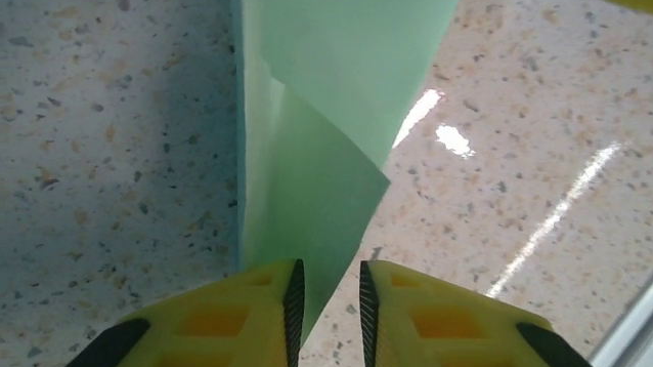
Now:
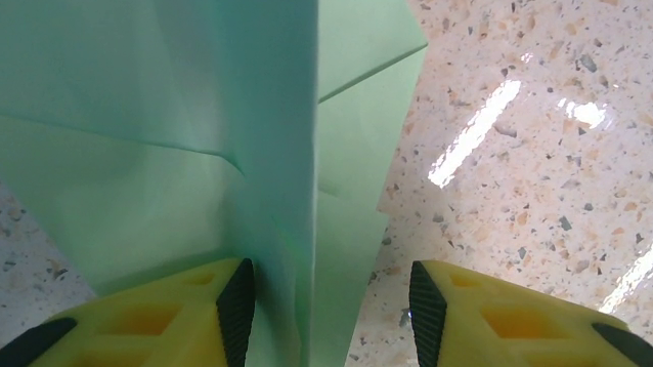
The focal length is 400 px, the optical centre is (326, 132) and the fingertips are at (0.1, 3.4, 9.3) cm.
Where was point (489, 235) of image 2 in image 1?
[448, 190]
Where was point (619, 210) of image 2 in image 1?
[538, 181]
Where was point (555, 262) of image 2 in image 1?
[491, 218]
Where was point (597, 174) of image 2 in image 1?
[528, 151]
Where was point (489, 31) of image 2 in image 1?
[469, 23]
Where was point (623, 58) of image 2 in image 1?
[554, 65]
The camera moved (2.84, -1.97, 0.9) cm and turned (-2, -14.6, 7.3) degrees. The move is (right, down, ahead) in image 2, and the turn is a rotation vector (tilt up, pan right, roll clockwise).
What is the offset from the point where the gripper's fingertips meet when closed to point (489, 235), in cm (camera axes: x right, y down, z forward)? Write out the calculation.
Match in image 1: (448, 190)
Lens distortion: small
With the camera's turn undone = (448, 190) rotated by (2, 14.6, -7.3) degrees = (577, 157)
Shift in x = 577 - 489 = 88 px
Pixels from centre = 577 - 326 = 251 px
Depth = (focal length · move right - pixels from centre · move ahead) / shift = (400 · 2.84 - 251 · 0.9) / 88 = (1136 - 225.9) / 88 = 910.1 / 88 = 10.3 cm
Right of the camera = (x - centre x) · depth / focal length = (489 - 326) · 10.3 / 400 = 4.2 cm
Down from the camera = (y - centre y) · depth / focal length = (235 - 132) · 10.3 / 400 = 2.7 cm
From the fingertips = (right, down, depth) - fingertips = (4.2, 2.7, 10.3) - (0.1, 3.4, 9.3) = (4.1, -0.7, 1.0) cm
Between the fingers? maybe
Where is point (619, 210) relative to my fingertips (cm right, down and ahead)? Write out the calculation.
Match in image 1: (538, 181)
Lens distortion: small
With the camera's turn undone = (538, 181) rotated by (2, 14.6, -7.3) degrees = (697, 135)
Shift in x = 697 - 619 = 78 px
Pixels from centre = 697 - 326 = 371 px
Depth = (focal length · move right - pixels from centre · move ahead) / shift = (400 · 2.84 - 371 · 0.9) / 78 = (1136 - 333.9) / 78 = 802.1 / 78 = 10.3 cm
Right of the camera ≈ 7.7 cm
Down from the camera ≈ 2.0 cm
From the fingertips = (right, down, depth) - fingertips = (7.7, 2.0, 10.3) - (0.1, 3.4, 9.3) = (7.6, -1.4, 1.0) cm
Between the fingers? no
